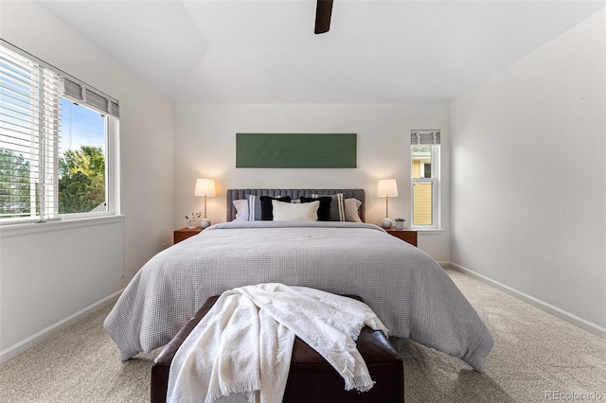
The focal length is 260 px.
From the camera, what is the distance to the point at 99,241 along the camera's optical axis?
7.54ft

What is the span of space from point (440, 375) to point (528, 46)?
2.86 m

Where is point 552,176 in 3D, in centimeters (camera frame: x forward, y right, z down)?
(221, 214, -22)

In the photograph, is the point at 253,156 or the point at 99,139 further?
the point at 253,156

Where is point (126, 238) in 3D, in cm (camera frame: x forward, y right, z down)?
(265, -182, 39)

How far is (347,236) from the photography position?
1.98m

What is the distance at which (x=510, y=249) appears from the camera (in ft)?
8.63

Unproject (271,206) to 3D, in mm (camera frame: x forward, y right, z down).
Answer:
(3012, -372, 61)

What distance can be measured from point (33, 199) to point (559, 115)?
4086 millimetres

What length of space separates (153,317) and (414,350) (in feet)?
5.18

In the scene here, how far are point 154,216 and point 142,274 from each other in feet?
6.42

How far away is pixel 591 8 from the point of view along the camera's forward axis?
1.88 meters

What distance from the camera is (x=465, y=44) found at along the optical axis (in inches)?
103

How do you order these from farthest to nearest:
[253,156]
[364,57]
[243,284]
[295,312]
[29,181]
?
[253,156]
[364,57]
[29,181]
[243,284]
[295,312]

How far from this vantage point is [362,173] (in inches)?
145

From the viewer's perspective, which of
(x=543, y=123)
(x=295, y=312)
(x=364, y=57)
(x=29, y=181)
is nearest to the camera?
(x=295, y=312)

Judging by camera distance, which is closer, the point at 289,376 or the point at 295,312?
the point at 289,376

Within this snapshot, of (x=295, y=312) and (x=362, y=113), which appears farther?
(x=362, y=113)

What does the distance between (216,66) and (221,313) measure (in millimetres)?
2845

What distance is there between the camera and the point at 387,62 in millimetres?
2961

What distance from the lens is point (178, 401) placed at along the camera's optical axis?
2.78 feet

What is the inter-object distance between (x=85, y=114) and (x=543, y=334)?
4.09m

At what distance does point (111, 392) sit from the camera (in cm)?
130
